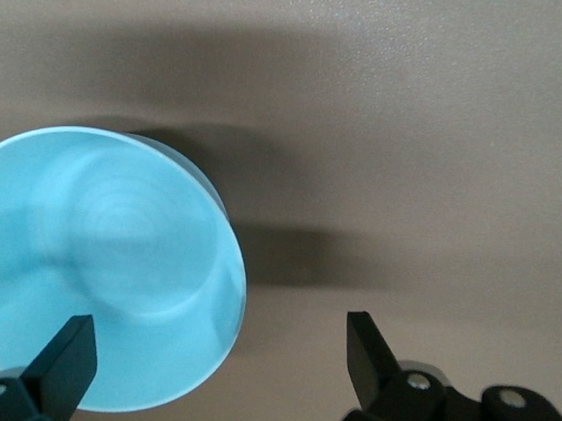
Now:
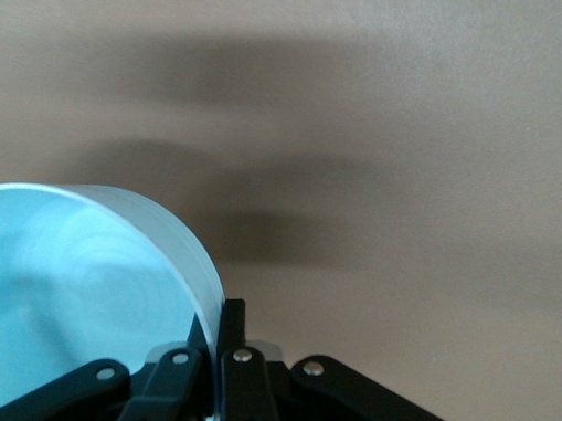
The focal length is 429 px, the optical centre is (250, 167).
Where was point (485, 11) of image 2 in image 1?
[447, 14]
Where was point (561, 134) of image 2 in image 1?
[526, 149]
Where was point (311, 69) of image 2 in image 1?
[257, 74]
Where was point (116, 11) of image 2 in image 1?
[27, 3]
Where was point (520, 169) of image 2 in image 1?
[484, 187]
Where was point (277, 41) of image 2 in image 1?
[217, 42]
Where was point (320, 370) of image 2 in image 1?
on the gripper
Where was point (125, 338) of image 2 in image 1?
hidden
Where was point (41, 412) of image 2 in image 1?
on the gripper
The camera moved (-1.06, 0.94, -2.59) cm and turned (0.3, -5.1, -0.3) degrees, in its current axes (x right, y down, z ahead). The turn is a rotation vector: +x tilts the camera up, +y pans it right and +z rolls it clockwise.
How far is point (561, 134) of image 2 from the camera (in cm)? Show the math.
Match in image 1: (526, 149)
Lens distortion: small
Corrected for the turn = (526, 149) rotated by (-0.3, 5.1, 0.3) degrees = (583, 152)
Parallax in x = 583 - 561 = 22 px
Pixels from centre = 583 - 250 = 333 px
Depth = (focal length · move right - pixels from centre · move ahead) / parallax = (429 · (-1.06) - 333 · (-2.59)) / 22 = (-454.74 - (-862.47)) / 22 = 407.73 / 22 = 18.5 cm
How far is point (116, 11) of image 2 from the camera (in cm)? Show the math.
Match in image 1: (27, 3)
Lens distortion: small
Corrected for the turn = (27, 3) rotated by (-0.3, 5.1, 0.3) degrees = (75, 11)
Parallax in x = 75 - 116 = -41 px
Pixels from centre = 75 - 250 = -175 px
Depth = (focal length · move right - pixels from centre · move ahead) / parallax = (429 · (-1.06) - (-175) · (-2.59)) / (-41) = (-454.74 - 453.25) / (-41) = -907.99 / (-41) = 22.1 cm
